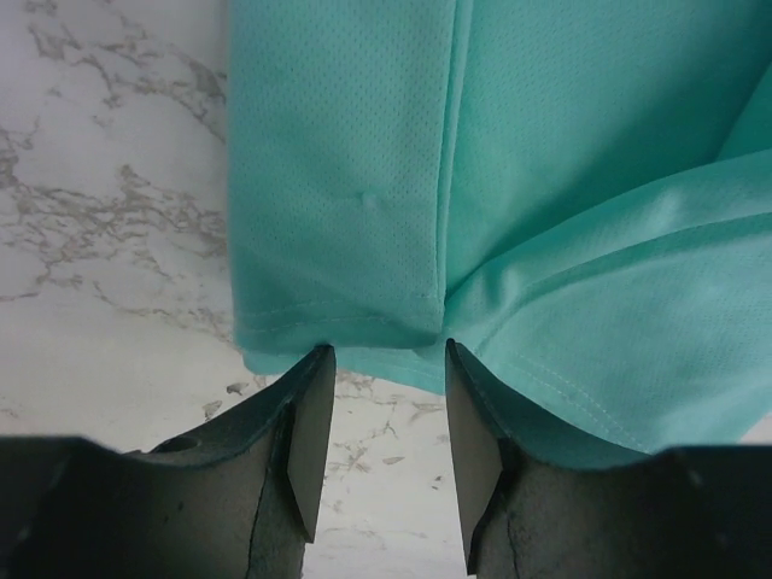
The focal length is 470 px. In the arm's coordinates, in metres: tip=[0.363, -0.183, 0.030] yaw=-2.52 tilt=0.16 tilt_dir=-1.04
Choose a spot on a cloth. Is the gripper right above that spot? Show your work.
Cloth: pixel (528, 181)
Going straight down, the gripper lands at: (387, 336)
Offset right in the image ≈ 0.039 m
Offset up in the image ≈ 0.051 m
Image right, in the arm's axes = (cos(yaw), sin(yaw)) = (cos(-2.52), sin(-2.52)) = (-0.813, -0.582)
Image up, in the arm's axes = (-sin(yaw), cos(yaw)) = (0.582, -0.813)
Move = offset right × image right + offset up × image up = 0.039 × (-0.813, -0.582) + 0.051 × (0.582, -0.813) = (-0.002, -0.064) m
Target = tip + move = (0.363, -0.183) + (-0.002, -0.064) = (0.361, -0.247) m
Distance to move = √((-0.002)² + (-0.064)²) = 0.064 m
Lined up (within 0.02 m)? 0.064 ≥ 0.02, so no
